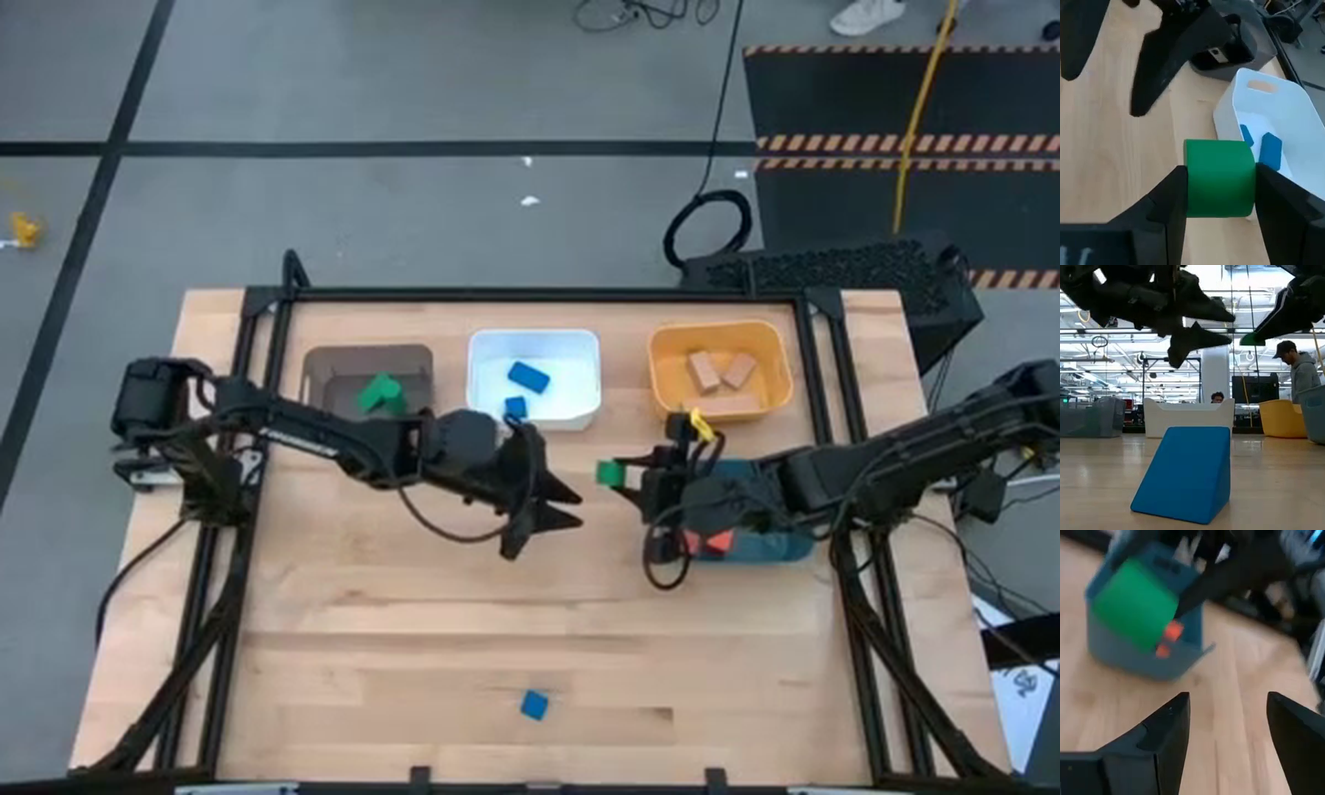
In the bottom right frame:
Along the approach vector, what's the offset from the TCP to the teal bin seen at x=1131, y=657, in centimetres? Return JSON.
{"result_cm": 14.8}
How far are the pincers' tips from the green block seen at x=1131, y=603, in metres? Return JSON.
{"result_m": 0.062}
